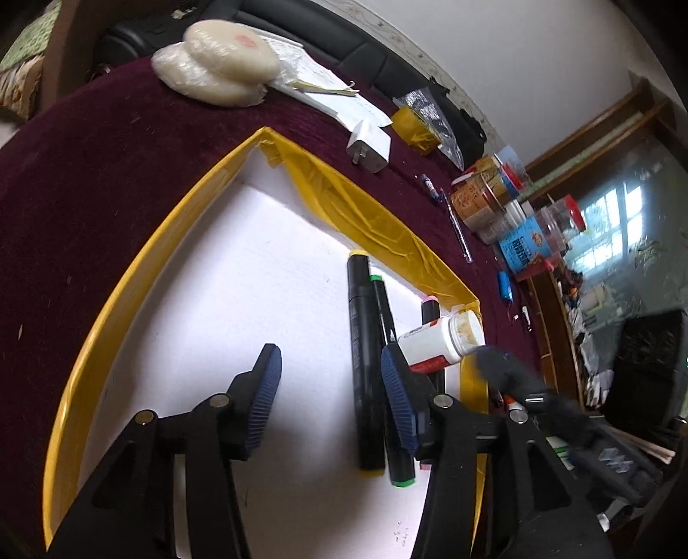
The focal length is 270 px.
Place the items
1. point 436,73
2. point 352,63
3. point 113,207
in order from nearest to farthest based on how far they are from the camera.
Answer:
point 113,207
point 352,63
point 436,73

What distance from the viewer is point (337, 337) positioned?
6.12 inches

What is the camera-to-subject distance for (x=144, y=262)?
0.072 m

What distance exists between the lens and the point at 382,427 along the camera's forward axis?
0.429ft

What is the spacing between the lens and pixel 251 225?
0.150 m

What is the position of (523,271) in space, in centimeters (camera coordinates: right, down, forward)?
(46.0, -2.7, 51.2)

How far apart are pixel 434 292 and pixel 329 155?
165mm

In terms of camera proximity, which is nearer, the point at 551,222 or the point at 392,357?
the point at 392,357

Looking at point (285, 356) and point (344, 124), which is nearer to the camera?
point (285, 356)

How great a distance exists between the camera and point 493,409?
0.252 m

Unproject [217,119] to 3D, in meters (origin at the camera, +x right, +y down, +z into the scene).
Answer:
(-0.092, -0.132, 0.170)

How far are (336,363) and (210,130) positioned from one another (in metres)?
0.187

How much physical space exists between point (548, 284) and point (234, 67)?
4.409 ft

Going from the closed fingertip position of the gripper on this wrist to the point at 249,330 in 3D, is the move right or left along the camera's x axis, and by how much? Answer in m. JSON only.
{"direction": "left", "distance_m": 0.039}

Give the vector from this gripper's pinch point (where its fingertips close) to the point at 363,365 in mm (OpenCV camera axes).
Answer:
(18, 11, 13)

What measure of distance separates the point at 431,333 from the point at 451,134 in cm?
139.9

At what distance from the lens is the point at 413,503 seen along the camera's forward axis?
131 millimetres

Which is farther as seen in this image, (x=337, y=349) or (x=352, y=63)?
(x=352, y=63)

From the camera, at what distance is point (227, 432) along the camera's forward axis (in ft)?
0.217

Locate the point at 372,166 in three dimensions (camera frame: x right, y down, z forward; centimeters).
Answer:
(4.7, -13.2, 27.8)

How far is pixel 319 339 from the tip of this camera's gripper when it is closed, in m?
0.018

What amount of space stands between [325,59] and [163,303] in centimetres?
135.2

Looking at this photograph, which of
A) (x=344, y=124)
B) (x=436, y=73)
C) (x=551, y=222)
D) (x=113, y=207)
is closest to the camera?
(x=113, y=207)

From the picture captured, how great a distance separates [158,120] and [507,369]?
259mm

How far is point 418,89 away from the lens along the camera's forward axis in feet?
3.475

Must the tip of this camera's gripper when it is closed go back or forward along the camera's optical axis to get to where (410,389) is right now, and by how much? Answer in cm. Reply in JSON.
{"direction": "back", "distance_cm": 4.6}

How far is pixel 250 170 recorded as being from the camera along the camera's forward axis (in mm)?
150
